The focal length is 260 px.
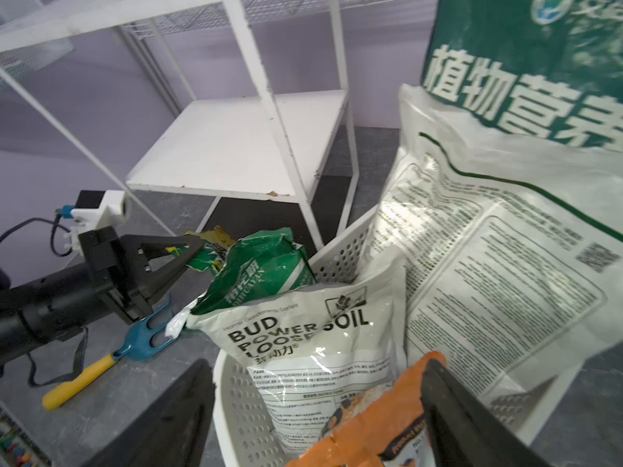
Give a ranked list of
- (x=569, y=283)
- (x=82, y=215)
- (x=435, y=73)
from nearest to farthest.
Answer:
(x=569, y=283)
(x=435, y=73)
(x=82, y=215)

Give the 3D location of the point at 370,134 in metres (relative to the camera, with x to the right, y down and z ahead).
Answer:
(0.131, -0.206, 0.578)

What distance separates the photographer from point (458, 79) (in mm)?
195

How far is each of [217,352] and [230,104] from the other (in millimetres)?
360

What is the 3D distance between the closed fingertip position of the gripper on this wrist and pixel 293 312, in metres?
0.11

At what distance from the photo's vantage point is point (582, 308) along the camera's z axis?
6.08 inches

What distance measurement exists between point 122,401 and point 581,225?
53.1 cm

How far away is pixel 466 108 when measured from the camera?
0.19 meters

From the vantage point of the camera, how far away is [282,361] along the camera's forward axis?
243mm

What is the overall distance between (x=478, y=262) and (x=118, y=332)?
52.5 centimetres

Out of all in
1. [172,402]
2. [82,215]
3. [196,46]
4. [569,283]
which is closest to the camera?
[172,402]

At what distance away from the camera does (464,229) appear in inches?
7.66

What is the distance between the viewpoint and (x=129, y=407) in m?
0.37

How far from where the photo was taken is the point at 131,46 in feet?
2.16

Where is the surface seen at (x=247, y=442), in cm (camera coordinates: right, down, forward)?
(-6.3, 19.3, 26.4)

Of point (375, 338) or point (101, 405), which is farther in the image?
point (101, 405)

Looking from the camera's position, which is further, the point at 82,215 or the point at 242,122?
the point at 242,122

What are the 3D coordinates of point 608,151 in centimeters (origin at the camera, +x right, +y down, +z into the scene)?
(14.7, -3.8, 12.7)

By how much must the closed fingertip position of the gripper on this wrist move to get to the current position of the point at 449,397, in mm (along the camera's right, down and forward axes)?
(39, -4, -20)

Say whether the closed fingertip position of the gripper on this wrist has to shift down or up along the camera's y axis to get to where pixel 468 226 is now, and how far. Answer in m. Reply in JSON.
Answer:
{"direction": "up", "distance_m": 0.053}

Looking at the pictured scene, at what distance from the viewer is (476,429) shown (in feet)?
0.21

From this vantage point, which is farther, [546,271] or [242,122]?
[242,122]

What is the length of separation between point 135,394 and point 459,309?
0.43 m

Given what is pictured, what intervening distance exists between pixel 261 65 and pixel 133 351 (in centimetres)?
43.3

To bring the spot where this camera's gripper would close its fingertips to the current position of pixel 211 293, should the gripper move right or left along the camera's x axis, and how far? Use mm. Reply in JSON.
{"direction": "left", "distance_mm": 84}

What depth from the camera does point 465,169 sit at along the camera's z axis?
0.17 meters

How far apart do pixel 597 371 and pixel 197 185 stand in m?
0.48
